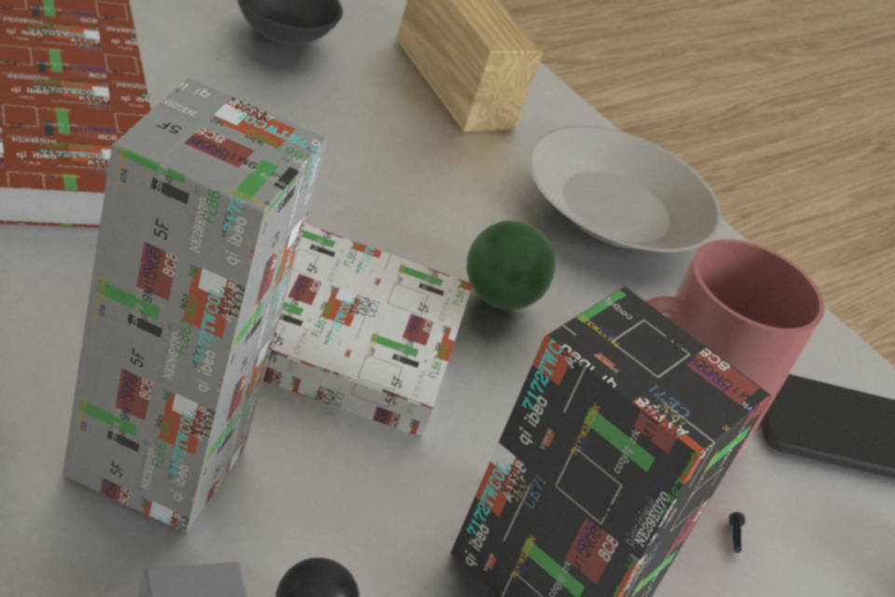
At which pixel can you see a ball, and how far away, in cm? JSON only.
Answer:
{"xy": [511, 265], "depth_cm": 84.5}

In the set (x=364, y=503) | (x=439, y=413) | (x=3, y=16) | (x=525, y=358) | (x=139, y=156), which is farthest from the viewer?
(x=3, y=16)

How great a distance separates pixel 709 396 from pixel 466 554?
16.5 cm

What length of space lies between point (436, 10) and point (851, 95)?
7.006 ft

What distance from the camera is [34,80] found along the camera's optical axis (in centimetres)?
88.2

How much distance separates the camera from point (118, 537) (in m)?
0.667

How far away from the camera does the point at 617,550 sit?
638 mm

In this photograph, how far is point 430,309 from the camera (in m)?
0.826

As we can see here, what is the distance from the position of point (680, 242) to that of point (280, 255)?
43.3 centimetres

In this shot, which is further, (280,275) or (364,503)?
(364,503)

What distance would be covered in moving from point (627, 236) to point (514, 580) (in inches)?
14.00

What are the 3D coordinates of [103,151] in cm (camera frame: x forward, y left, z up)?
(84.7, 21.2, 9.0)

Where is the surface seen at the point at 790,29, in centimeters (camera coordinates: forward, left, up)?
(315.3, -78.5, 61.6)

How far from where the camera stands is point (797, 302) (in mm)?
810

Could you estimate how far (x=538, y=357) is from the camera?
2.059 feet

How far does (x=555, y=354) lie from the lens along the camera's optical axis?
620 millimetres

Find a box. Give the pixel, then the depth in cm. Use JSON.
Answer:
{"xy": [606, 457], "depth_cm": 62.2}

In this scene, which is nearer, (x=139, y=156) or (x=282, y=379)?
(x=139, y=156)

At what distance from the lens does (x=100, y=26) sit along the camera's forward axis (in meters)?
0.951
